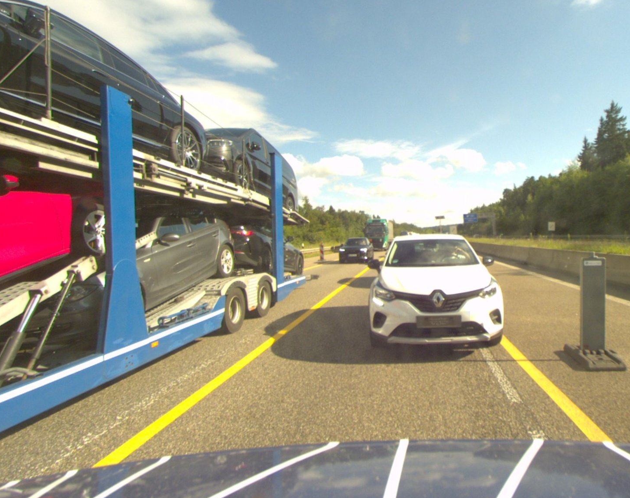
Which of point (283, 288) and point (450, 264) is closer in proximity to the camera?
point (450, 264)

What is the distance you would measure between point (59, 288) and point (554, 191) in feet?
266

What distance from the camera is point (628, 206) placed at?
42.2 metres

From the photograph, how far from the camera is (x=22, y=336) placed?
410cm

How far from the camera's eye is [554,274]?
539 inches

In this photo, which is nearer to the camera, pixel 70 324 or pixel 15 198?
pixel 15 198

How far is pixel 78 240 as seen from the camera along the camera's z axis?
192 inches

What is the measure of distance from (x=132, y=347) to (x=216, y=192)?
2918 millimetres

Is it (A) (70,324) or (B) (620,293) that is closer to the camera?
(A) (70,324)

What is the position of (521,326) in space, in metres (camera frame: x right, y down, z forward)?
(3.71, 1.40, 6.48)

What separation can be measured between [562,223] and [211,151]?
74.7 meters

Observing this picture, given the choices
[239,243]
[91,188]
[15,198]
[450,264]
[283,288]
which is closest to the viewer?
[15,198]

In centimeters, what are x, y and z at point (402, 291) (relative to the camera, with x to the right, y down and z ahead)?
(116, 54, 500)

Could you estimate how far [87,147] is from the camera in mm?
4666

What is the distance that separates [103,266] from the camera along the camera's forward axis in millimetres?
4494

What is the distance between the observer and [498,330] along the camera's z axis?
4.52 meters

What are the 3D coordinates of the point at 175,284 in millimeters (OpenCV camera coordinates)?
(-1876, 498, 6313)

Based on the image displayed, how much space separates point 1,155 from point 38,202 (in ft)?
2.52

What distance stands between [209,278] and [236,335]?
3.42ft

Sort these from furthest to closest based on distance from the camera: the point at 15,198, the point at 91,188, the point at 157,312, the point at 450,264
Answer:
the point at 450,264
the point at 157,312
the point at 91,188
the point at 15,198

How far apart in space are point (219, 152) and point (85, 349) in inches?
173

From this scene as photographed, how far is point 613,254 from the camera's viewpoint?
10155mm

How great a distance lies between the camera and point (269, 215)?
366 inches
